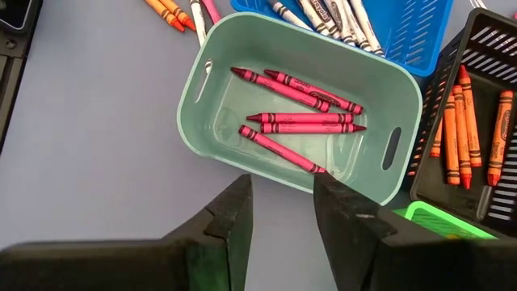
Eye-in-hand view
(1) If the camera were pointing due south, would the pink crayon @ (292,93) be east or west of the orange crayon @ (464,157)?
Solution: East.
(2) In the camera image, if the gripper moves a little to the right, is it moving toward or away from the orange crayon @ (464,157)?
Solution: Toward.
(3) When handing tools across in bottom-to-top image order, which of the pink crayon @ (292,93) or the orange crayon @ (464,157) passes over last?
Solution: The pink crayon.
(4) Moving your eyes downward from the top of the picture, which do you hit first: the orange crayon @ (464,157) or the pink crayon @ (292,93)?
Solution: The pink crayon.
